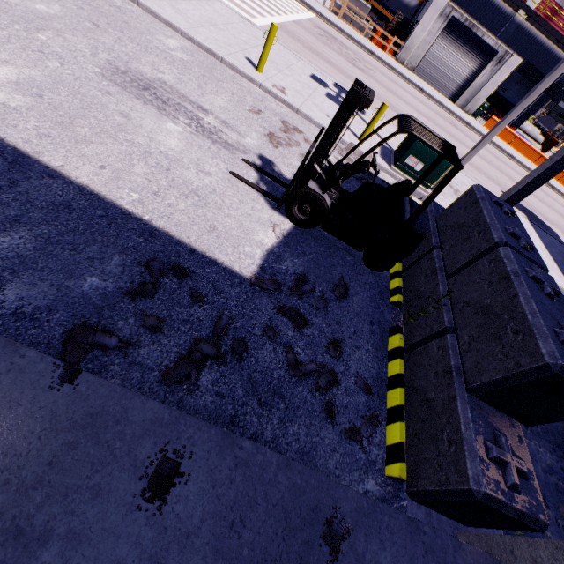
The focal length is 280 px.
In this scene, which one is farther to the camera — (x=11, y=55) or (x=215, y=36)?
(x=215, y=36)

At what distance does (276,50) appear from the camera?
1064cm

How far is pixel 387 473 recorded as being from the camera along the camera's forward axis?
10.7ft

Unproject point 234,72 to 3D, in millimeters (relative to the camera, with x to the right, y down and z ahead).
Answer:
(-1347, -5978, 8055)

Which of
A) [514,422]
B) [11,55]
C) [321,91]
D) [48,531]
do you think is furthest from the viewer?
[321,91]

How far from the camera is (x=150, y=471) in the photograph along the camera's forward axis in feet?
7.15

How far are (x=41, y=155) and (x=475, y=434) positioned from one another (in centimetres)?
620

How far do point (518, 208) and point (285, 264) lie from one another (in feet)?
54.9

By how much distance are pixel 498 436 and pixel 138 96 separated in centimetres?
766

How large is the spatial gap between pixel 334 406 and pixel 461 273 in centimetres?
285

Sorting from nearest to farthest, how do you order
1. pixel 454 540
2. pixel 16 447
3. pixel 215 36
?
1. pixel 16 447
2. pixel 454 540
3. pixel 215 36

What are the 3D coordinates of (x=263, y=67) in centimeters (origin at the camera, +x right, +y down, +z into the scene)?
(-54, -643, 845)

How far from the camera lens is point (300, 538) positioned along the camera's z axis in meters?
2.26

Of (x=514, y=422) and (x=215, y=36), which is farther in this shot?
(x=215, y=36)

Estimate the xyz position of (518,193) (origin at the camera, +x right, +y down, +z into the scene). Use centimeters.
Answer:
(478, -179, 570)

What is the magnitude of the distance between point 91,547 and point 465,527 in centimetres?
406

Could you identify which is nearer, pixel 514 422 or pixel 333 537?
pixel 333 537

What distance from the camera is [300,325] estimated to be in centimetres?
396

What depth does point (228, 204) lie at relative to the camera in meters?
4.74

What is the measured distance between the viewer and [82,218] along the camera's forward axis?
3.42 m

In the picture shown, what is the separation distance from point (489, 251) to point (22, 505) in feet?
18.5

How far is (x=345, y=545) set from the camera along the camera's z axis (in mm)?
2371

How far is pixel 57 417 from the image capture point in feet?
7.28
